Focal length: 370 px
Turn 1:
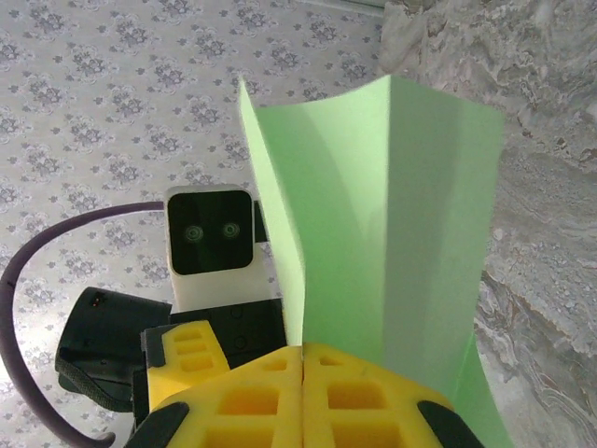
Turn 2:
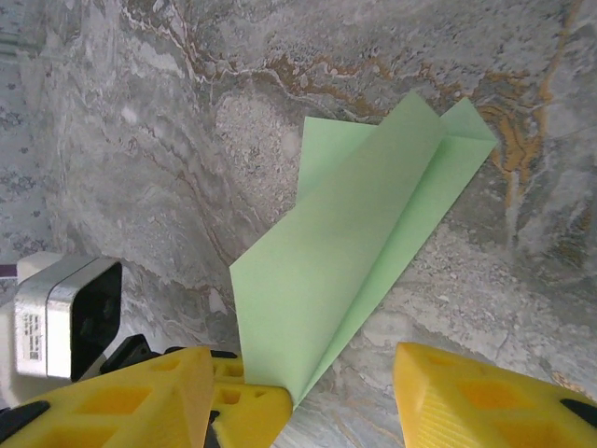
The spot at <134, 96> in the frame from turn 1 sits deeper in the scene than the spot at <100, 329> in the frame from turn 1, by 37.4 centimeters.
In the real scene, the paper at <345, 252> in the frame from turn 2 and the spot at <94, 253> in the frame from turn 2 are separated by 41.9 centimeters, point to point.
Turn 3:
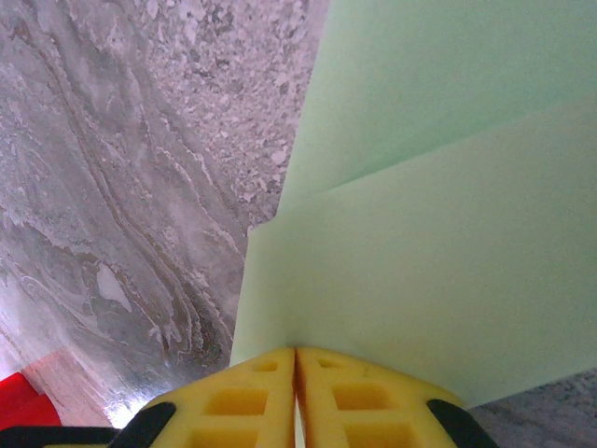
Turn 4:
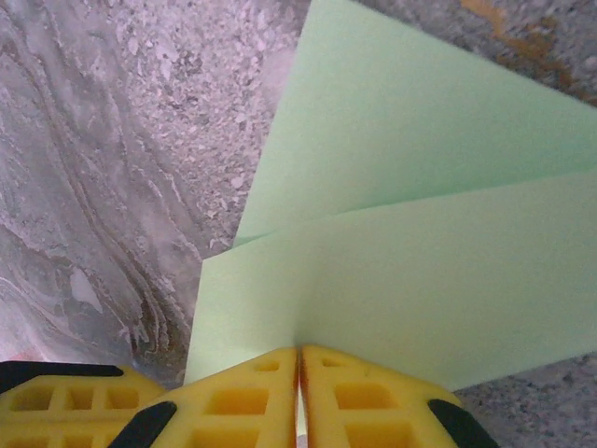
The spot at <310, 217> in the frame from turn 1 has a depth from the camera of 11.0 centimeters.
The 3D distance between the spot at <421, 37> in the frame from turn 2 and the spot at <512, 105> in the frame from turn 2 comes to 3.8 centimeters.
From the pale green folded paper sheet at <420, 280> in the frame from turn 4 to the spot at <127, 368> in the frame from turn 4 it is 11.7 centimeters.
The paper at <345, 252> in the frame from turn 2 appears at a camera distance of 13.4 centimeters.
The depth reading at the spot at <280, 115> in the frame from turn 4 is 7.6 centimeters.
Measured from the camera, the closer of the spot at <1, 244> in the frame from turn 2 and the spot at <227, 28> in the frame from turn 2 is the spot at <227, 28> in the frame from turn 2.
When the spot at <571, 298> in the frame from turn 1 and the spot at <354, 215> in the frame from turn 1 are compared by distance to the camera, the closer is the spot at <354, 215> in the frame from turn 1.
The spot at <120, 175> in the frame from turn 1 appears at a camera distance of 60.3 centimeters.
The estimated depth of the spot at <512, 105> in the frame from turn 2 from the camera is 10.4 centimeters.
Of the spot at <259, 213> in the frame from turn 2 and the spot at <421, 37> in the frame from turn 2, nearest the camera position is the spot at <421, 37> in the frame from turn 2.
